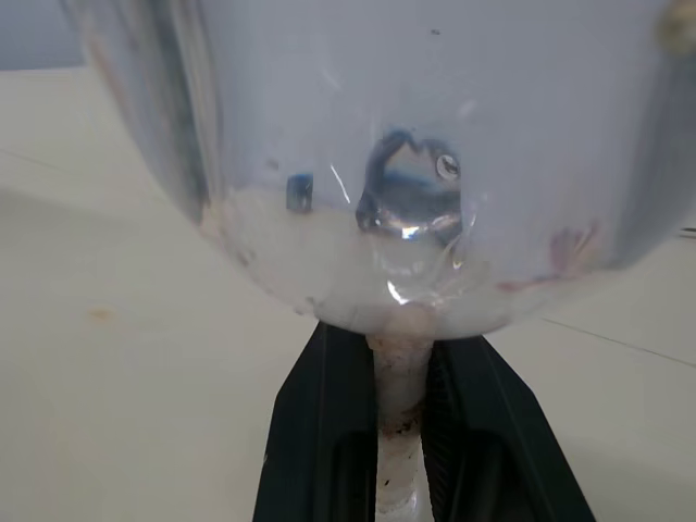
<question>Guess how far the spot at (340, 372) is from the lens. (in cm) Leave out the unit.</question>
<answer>6</answer>
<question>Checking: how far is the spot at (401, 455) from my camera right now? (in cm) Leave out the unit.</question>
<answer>8</answer>
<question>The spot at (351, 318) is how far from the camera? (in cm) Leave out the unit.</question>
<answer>7</answer>
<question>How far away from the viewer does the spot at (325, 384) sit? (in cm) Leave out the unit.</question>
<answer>6</answer>
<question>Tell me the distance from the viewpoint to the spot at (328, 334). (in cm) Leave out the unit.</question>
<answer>7</answer>
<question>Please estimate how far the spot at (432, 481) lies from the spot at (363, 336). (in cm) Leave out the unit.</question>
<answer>3</answer>
